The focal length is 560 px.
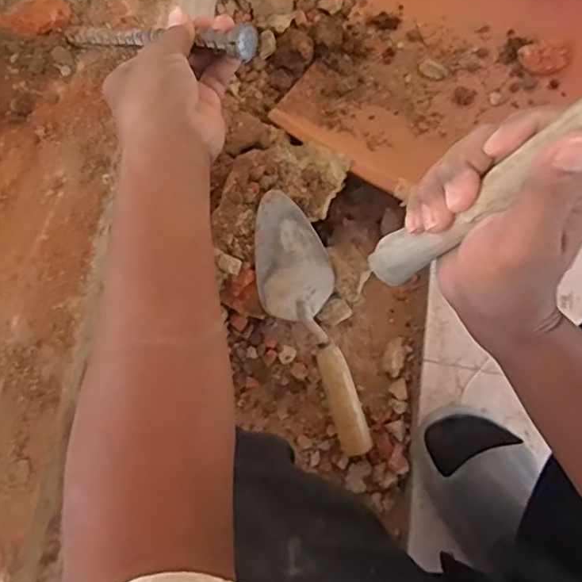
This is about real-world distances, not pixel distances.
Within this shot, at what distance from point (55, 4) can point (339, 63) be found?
1.398 feet

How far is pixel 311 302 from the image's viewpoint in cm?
67.0

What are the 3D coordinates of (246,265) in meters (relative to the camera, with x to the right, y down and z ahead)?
(-0.052, -0.032, 0.631)

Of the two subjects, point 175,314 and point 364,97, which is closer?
point 175,314

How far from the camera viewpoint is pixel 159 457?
0.263 m

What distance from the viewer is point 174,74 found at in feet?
1.022

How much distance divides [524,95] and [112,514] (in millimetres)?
730

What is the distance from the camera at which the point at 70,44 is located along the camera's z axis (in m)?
0.430

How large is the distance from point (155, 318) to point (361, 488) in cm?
46.6

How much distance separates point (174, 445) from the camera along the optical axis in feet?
0.879

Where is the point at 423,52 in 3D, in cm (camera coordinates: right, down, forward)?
(18.2, -33.2, 75.7)

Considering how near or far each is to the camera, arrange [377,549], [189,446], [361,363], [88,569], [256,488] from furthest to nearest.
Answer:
[361,363]
[377,549]
[256,488]
[189,446]
[88,569]

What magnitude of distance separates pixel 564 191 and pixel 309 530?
0.244 metres

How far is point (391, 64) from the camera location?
754mm

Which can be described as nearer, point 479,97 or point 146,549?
point 146,549

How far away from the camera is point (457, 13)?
761mm

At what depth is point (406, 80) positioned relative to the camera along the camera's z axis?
75.4 cm

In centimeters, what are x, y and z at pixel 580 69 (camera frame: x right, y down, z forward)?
(36.6, -28.7, 72.4)

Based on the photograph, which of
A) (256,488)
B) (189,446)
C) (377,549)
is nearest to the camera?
(189,446)

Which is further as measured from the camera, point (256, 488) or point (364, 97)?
point (364, 97)

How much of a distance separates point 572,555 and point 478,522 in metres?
0.204

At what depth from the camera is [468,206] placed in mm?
294

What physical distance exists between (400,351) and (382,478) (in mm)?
144
